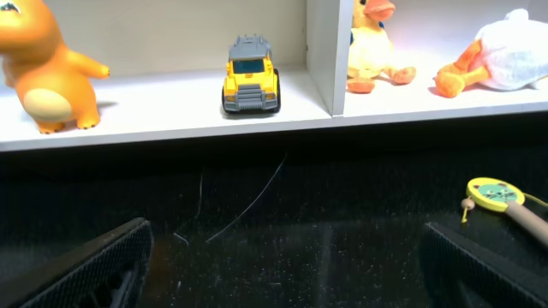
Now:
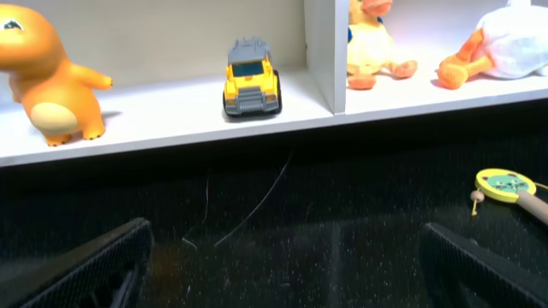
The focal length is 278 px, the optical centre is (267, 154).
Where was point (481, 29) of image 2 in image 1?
[480, 40]
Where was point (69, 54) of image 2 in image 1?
[67, 41]
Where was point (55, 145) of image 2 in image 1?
[47, 132]
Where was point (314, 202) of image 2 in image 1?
[308, 202]
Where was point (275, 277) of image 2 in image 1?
[266, 276]
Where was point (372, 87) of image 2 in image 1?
[371, 91]
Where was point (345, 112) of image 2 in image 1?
[343, 115]
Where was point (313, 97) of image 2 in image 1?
[312, 98]
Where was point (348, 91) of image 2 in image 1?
[347, 93]
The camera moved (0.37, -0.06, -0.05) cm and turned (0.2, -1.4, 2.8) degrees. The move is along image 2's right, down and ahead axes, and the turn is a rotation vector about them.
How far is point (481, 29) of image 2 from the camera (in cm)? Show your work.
Match in image 1: (480, 40)
Lens distortion: small
With the camera's turn undone = (480, 40) rotated by (-0.2, 1.4, -2.8) degrees = (485, 28)
Shift in x = 485 - 481 = 4 px, too small to triangulate
Depth ≈ 31.7 cm
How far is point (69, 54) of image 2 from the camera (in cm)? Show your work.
Match in image 1: (67, 41)
Lens distortion: small
With the camera's turn undone = (67, 41) rotated by (-0.2, 1.4, -2.8) degrees = (72, 54)
Shift in x = 72 - 69 = 3 px, too small to triangulate
Depth ≈ 43.1 cm
